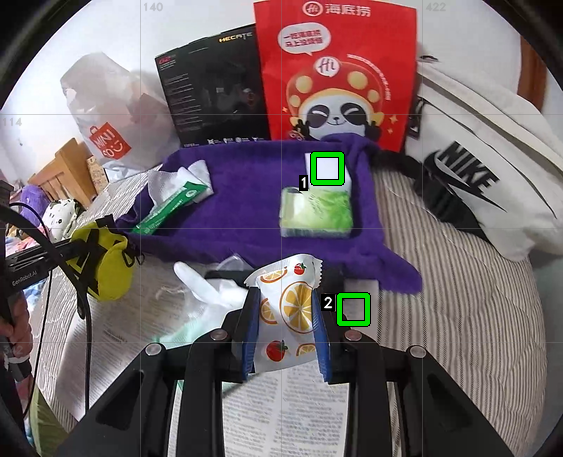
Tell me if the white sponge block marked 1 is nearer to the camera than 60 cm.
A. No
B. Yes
B.
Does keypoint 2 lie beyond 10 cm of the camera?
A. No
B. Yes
B.
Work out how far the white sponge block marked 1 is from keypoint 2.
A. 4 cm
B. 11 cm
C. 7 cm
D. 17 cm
D.
